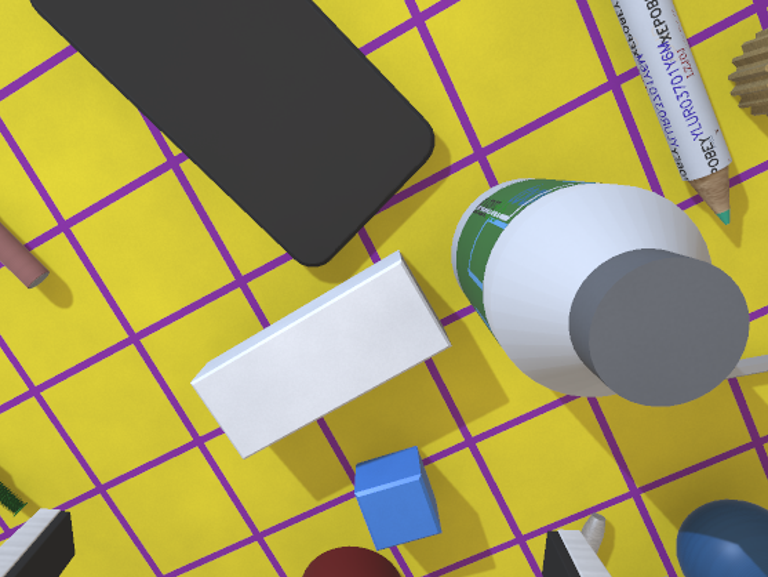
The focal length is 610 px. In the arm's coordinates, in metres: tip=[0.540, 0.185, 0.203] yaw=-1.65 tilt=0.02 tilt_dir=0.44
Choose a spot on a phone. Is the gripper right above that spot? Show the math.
Phone: at (261, 106)
Where the gripper would land: (338, 363)
Error right in the image ~ -0.030 m
Error up in the image ~ 0.090 m
Image right, in the arm's axes = (cos(yaw), sin(yaw)) = (cos(-1.65), sin(-1.65)) = (-0.079, -0.997)
Image up, in the arm's axes = (-sin(yaw), cos(yaw)) = (0.997, -0.079)
Move = error right * image right + error up * image up = -0.030 * (-0.079, -0.997) + 0.090 * (0.997, -0.079) = (0.092, 0.023) m
Target = tip + move = (0.540, 0.185) + (0.092, 0.023) = (0.632, 0.208) m
Length of the move = sqrt(0.092**2 + 0.023**2) = 0.095 m
Lined up (within 0.02 m)? 0.095 >= 0.02, so no
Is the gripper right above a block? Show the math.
Block: at (321, 356)
Where the gripper would land: (338, 363)
Error right in the image ~ -0.006 m
Error up in the image ~ 0.003 m
Image right, in the arm's axes = (cos(yaw), sin(yaw)) = (cos(-1.65), sin(-1.65)) = (-0.079, -0.997)
Image up, in the arm's axes = (-sin(yaw), cos(yaw)) = (0.997, -0.079)
Move = error right * image right + error up * image up = -0.006 * (-0.079, -0.997) + 0.003 * (0.997, -0.079) = (0.003, 0.006) m
Target = tip + move = (0.540, 0.185) + (0.003, 0.006) = (0.543, 0.191) m
Length of the move = sqrt(0.003**2 + 0.006**2) = 0.007 m
Lined up (within 0.02 m)? 0.007 < 0.02, so yes
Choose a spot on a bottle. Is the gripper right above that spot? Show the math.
Bottle: at (600, 290)
Where the gripper would land: (338, 363)
Error right in the image ~ 0.056 m
Error up in the image ~ 0.047 m
Image right, in the arm's axes = (cos(yaw), sin(yaw)) = (cos(-1.65), sin(-1.65)) = (-0.079, -0.997)
Image up, in the arm's axes = (-sin(yaw), cos(yaw)) = (0.997, -0.079)
Move = error right * image right + error up * image up = 0.056 * (-0.079, -0.997) + 0.047 * (0.997, -0.079) = (0.042, -0.060) m
Target = tip + move = (0.540, 0.185) + (0.042, -0.060) = (0.582, 0.125) m
Length of the move = sqrt(0.042**2 + (-0.060)**2) = 0.073 m
Lined up (within 0.02 m)? 0.073 >= 0.02, so no
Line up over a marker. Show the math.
Marker: at (679, 97)
Where the gripper would land: (338, 363)
Error right in the image ~ 0.112 m
Error up in the image ~ 0.093 m
Image right, in the arm's axes = (cos(yaw), sin(yaw)) = (cos(-1.65), sin(-1.65)) = (-0.079, -0.997)
Image up, in the arm's axes = (-sin(yaw), cos(yaw)) = (0.997, -0.079)
Move = error right * image right + error up * image up = 0.112 * (-0.079, -0.997) + 0.093 * (0.997, -0.079) = (0.084, -0.119) m
Target = tip + move = (0.540, 0.185) + (0.084, -0.119) = (0.624, 0.066) m
Length of the move = sqrt(0.084**2 + (-0.119)**2) = 0.146 m
Lined up before moving (within 0.02 m)? 0.146 >= 0.02, so no
